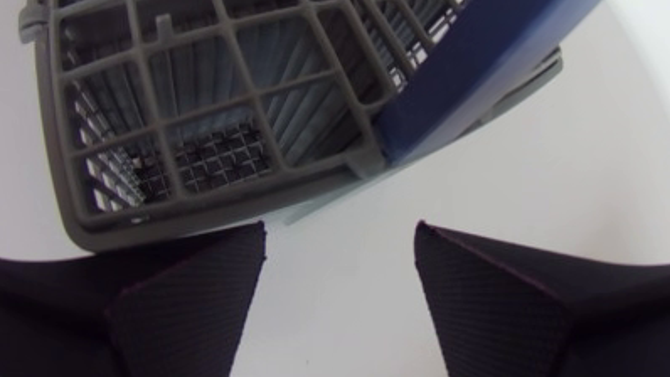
Subtracting the depth of the spot at x=517, y=41 from that of the spot at x=403, y=0 gives 2 inches.
The camera sees the spot at x=502, y=204 at a depth of 9 inches.
Straight-line distance, the spot at x=364, y=53 to the spot at x=517, y=41: 2 inches.
